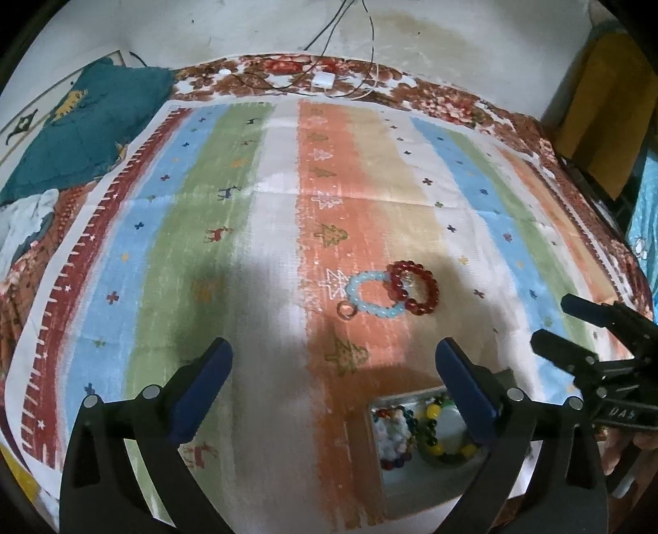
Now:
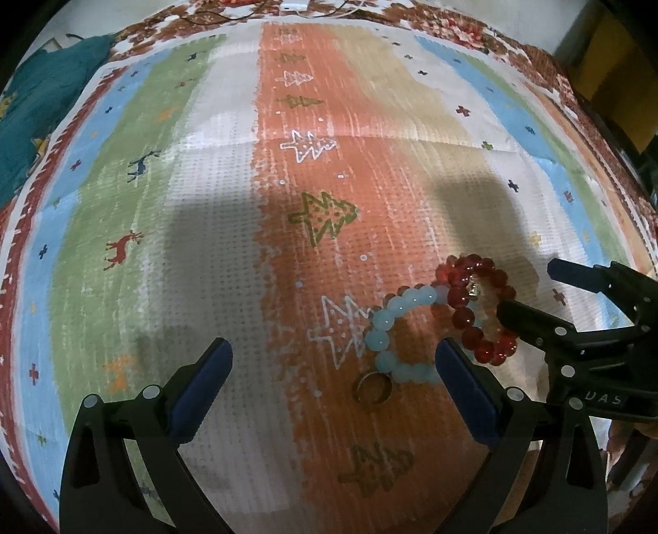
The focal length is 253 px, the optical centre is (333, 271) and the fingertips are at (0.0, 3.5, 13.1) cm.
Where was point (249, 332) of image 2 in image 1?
[290, 280]
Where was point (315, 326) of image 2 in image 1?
[322, 280]
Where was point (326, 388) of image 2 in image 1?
[324, 308]
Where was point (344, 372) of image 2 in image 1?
[334, 301]
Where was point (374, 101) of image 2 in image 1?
[367, 175]
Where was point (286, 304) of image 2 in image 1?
[309, 270]
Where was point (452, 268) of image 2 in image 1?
[395, 266]
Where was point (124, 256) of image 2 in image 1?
[220, 238]
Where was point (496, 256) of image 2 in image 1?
[427, 265]
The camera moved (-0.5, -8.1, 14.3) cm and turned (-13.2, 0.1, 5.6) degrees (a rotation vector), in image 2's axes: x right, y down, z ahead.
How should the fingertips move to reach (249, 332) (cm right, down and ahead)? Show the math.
Same point in image 1: (290, 280)
Lens distortion: small
Without the rotation = (290, 280) rotated by (13.2, -0.1, -5.6) degrees = (287, 225)
Shift in y = 225 − 332 = -107 px
Pixels from centre = 225 − 271 = -46 px
Depth = (focal length × move down − pixels from centre × move ahead) ÷ shift = (253 × (-8.1) − (-46) × 14.3) ÷ (-107) = (-2049.3 − (-657.8)) ÷ (-107) = -1391.5 ÷ (-107) = 13.0 cm
Right of the camera ≈ -4.6 cm
Down from the camera ≈ 3.3 cm
From the fingertips = (right, down, depth) − fingertips = (-4.6, 3.3, 13.0) − (0.0, 3.5, 13.1) = (-4.6, -0.2, -0.1) cm
Between the fingers? maybe
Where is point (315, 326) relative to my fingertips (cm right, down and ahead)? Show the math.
Same point in image 1: (322, 280)
Lens distortion: small
Without the rotation = (322, 280) rotated by (13.2, -0.1, -5.6) degrees = (319, 222)
Shift in y = 222 − 326 = -104 px
Pixels from centre = 222 − 271 = -49 px
Depth = (focal length × move down − pixels from centre × move ahead) ÷ shift = (253 × (-8.1) − (-49) × 14.3) ÷ (-104) = (-2049.3 − (-700.7)) ÷ (-104) = -1348.6 ÷ (-104) = 13.0 cm
Right of the camera = (x − centre x) × depth ÷ focal length = (315 − 333) × 13.0 ÷ 253 = -0.9 cm
Down from the camera = (y − centre y) × depth ÷ focal length = (326 − 271) × 13.0 ÷ 253 = 2.8 cm
From the fingertips = (right, down, depth) − fingertips = (-0.9, 2.8, 13.0) − (0.0, 3.5, 13.1) = (-0.9, -0.7, -0.1) cm
Between the fingers? yes
